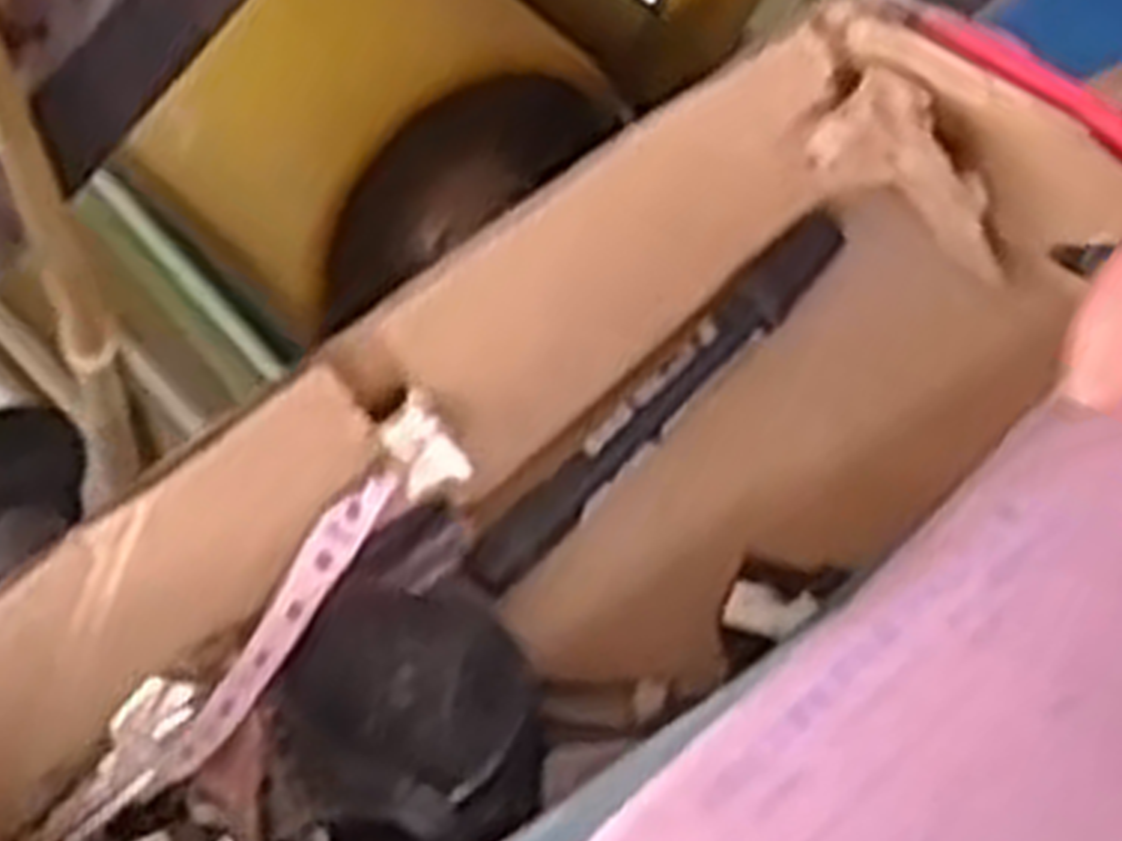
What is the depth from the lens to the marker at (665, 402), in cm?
50.7
